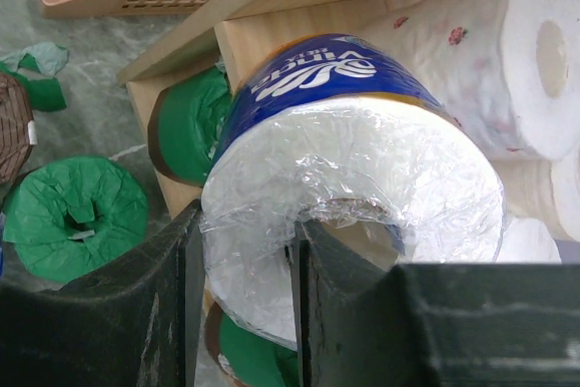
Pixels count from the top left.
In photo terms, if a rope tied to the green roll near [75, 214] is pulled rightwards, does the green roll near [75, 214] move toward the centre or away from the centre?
toward the centre
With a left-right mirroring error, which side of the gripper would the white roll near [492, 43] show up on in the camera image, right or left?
left
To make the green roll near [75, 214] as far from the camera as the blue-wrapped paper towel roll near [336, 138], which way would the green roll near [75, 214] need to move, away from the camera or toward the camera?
toward the camera
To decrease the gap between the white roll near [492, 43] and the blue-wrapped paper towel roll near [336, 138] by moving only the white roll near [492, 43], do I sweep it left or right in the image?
left
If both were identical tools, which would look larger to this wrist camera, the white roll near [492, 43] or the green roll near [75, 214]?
the white roll
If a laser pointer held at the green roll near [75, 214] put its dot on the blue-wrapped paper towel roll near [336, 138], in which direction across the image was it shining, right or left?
right
